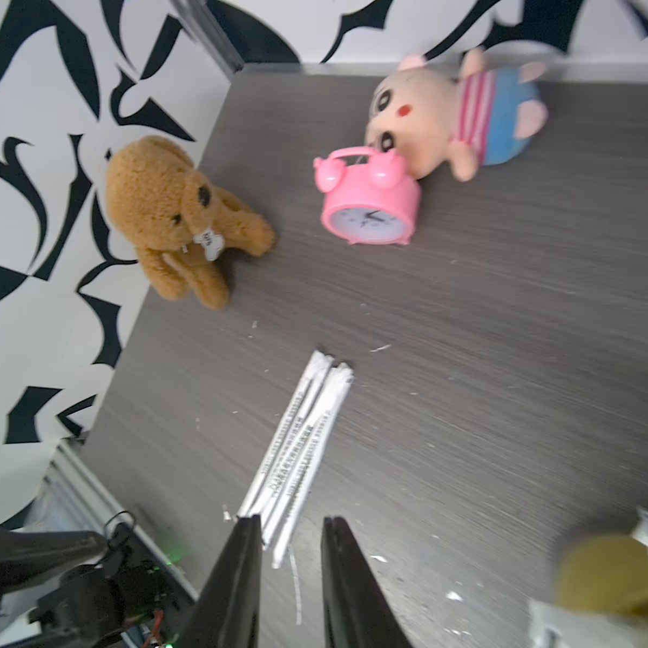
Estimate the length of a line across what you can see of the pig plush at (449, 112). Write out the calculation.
Physical size ≈ 17.4 cm
Edge pixels: (370, 107), (545, 119)
Apparent size = √((545 − 370)² + (119 − 107)²) = 175 px
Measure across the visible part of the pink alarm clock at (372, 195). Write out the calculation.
Physical size ≈ 9.5 cm
Edge pixels: (326, 195), (419, 195)
Apparent size = 419 − 326 = 93 px
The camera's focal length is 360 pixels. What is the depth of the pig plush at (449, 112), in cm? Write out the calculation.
Depth = focal length × physical size ÷ apparent size = 360 × 17.4 ÷ 175 = 35.8 cm
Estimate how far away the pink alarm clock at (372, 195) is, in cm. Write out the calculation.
Depth = focal length × physical size ÷ apparent size = 360 × 9.5 ÷ 93 = 36.8 cm
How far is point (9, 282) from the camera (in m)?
0.52
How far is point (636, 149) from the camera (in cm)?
35.3
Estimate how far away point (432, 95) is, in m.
0.36
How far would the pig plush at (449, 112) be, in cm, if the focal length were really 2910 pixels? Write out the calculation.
Depth = focal length × physical size ÷ apparent size = 2910 × 17.4 ÷ 175 = 289.3 cm
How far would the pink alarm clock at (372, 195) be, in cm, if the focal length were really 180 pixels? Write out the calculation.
Depth = focal length × physical size ÷ apparent size = 180 × 9.5 ÷ 93 = 18.4 cm
